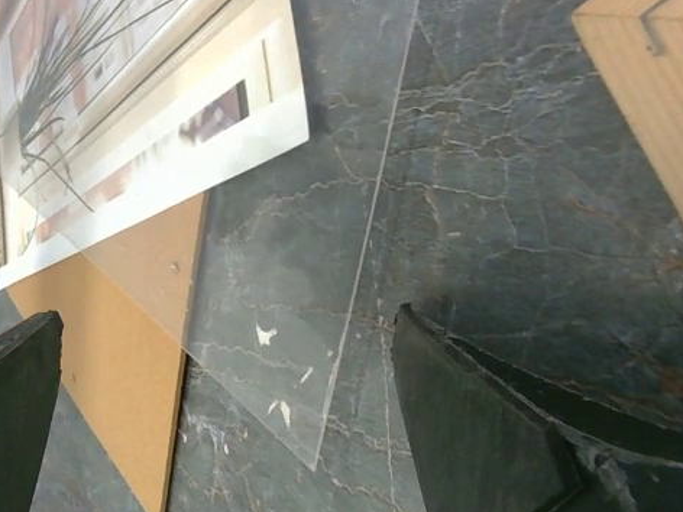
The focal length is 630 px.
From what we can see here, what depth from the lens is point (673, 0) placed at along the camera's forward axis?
0.310ft

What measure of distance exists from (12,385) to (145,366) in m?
0.155

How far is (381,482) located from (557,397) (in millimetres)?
81

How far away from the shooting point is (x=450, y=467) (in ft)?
0.377

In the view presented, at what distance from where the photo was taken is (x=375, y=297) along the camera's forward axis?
165mm

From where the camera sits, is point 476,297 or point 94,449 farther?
point 94,449

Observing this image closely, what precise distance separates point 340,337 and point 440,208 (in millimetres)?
48

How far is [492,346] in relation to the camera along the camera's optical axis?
0.141 metres

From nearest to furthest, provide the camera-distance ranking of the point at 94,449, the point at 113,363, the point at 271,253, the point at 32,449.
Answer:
the point at 32,449 < the point at 271,253 < the point at 113,363 < the point at 94,449

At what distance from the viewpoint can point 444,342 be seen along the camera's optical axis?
4.84 inches

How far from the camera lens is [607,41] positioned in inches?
3.96

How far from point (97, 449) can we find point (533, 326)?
0.879ft

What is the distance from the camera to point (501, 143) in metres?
0.137

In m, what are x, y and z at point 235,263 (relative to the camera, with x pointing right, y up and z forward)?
(-0.037, -0.003, 0.211)

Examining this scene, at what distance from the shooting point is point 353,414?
0.173m

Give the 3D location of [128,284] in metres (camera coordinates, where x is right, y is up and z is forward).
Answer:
(-0.095, -0.013, 0.268)

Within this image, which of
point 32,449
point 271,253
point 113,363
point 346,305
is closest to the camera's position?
point 32,449

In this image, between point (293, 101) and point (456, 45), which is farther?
point (293, 101)

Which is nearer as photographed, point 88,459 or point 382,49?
point 382,49

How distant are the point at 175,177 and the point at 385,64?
105 millimetres

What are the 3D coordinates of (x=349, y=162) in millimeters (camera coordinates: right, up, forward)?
(1, 25, 169)

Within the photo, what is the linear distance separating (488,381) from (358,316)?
0.229 ft

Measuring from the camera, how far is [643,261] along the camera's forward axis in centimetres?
11.8
